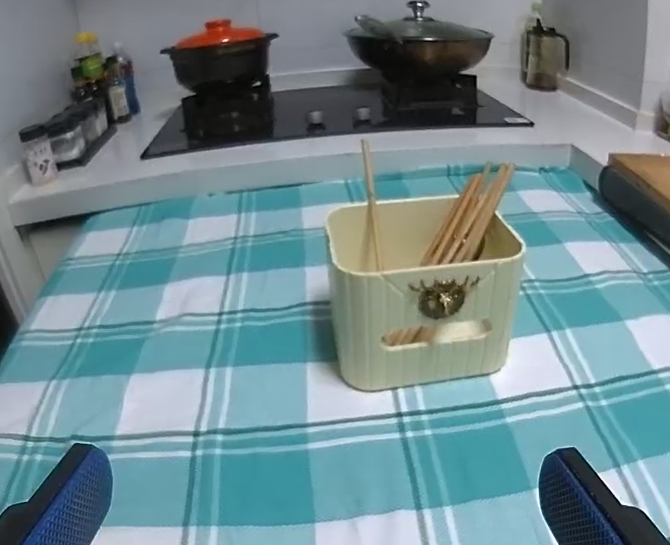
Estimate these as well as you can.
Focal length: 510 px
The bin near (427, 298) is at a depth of 15.7 in.
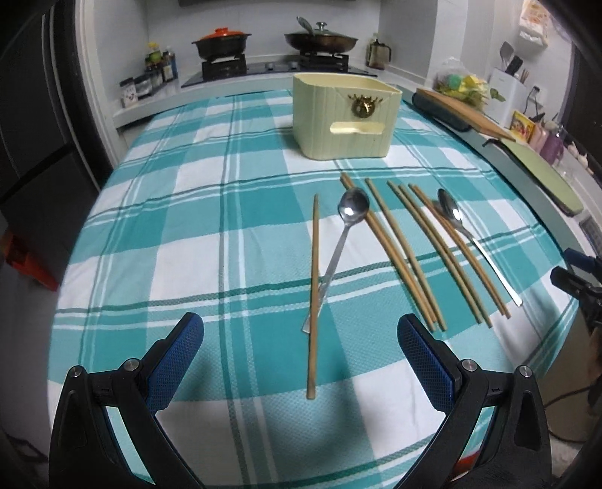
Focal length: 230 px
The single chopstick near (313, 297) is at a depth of 8.1 in.
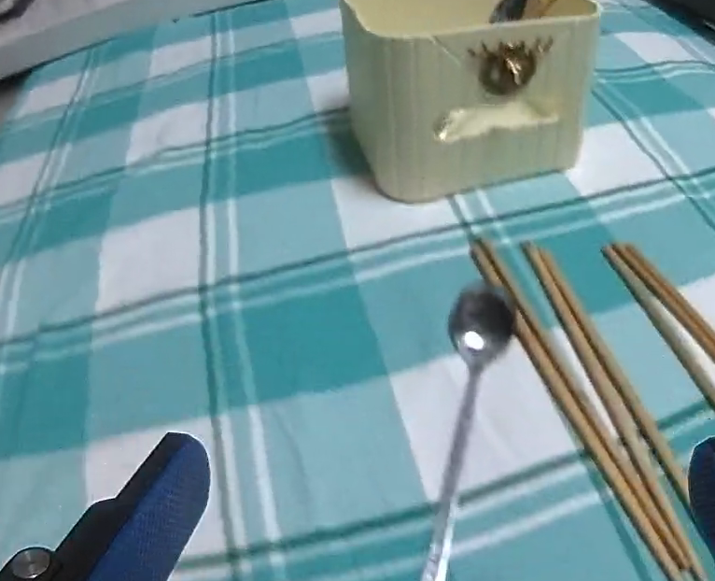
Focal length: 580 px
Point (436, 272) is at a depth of 13.8 in.
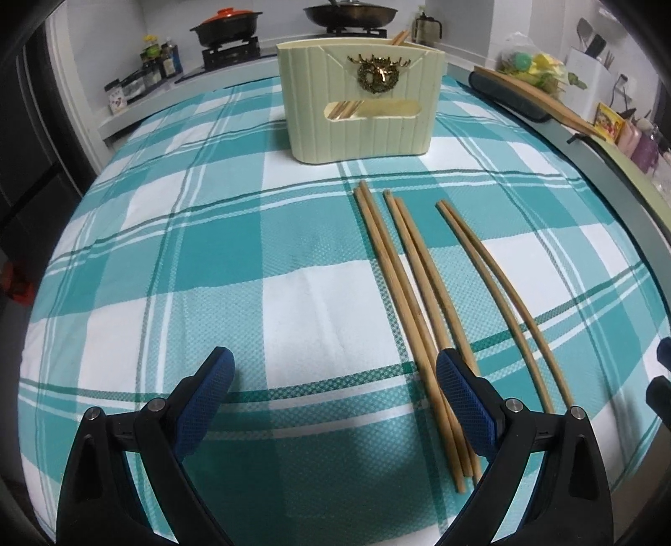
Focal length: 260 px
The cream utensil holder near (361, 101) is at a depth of 7.7 in.
